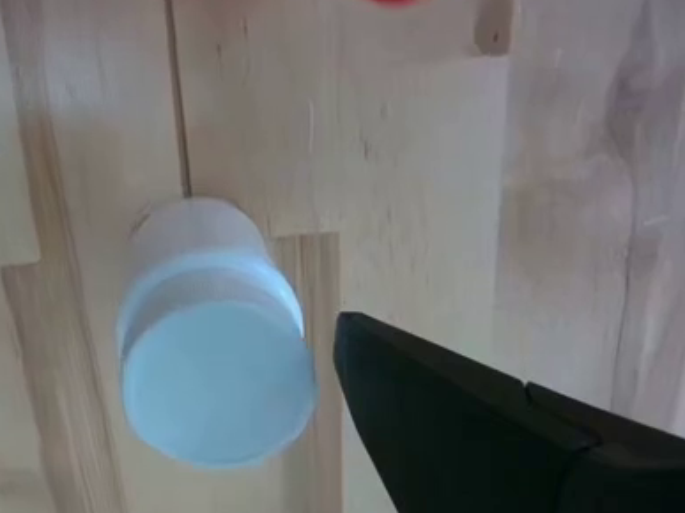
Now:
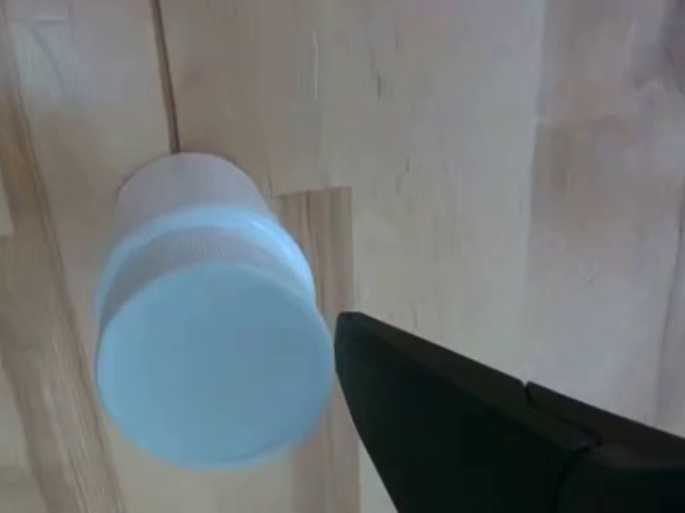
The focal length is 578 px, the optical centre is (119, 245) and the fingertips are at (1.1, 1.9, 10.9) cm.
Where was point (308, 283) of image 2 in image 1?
[299, 319]
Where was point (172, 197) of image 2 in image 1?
[185, 239]
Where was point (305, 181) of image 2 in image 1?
[299, 226]
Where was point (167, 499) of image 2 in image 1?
[167, 505]
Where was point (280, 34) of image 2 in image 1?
[281, 99]
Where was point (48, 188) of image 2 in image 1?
[73, 221]
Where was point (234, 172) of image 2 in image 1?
[238, 216]
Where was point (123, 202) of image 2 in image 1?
[141, 239]
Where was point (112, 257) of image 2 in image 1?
[132, 289]
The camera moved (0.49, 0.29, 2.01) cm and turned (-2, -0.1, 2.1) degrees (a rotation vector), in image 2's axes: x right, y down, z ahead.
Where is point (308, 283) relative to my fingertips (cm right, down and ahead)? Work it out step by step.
Same point in image 1: (299, 319)
Lens distortion: small
With the camera's turn undone = (299, 319) rotated by (2, 0.1, -2.1) degrees = (302, 292)
Shift in y = 292 - 283 = 9 px, too small to triangulate
Estimated depth ≈ 9.5 cm
Right of the camera = (x - centre x) * depth / focal length = (308 - 119) * 9.5 / 578 = 3.1 cm
Down from the camera = (y - centre y) * depth / focal length = (283 - 245) * 9.5 / 578 = 0.6 cm
Offset = (right, down, depth) - fingertips = (3.1, 0.6, 9.5) - (1.1, 1.9, 10.9) = (2.0, -1.3, -1.4) cm
If I closed now, would that point be between the fingertips? maybe
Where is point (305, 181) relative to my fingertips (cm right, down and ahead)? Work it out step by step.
Same point in image 1: (299, 226)
Lens distortion: small
With the camera's turn undone = (299, 226) rotated by (2, 0.1, -2.1) degrees = (299, 199)
Shift in y = 199 - 181 = 18 px
Pixels from centre = 199 - 245 = -46 px
Depth = (focal length * move down - pixels from centre * move ahead) / shift = (578 * 0.29 - (-46) * 2.01) / 18 = (167.62 - (-92.46)) / 18 = 260.08 / 18 = 14.4 cm
Right of the camera = (x - centre x) * depth / focal length = (305 - 119) * 14.4 / 578 = 4.6 cm
Down from the camera = (y - centre y) * depth / focal length = (181 - 245) * 14.4 / 578 = -1.6 cm
Offset = (right, down, depth) - fingertips = (4.6, -1.6, 14.4) - (1.1, 1.9, 10.9) = (3.5, -3.5, 3.5) cm
If I closed now, would that point be between the fingertips? no
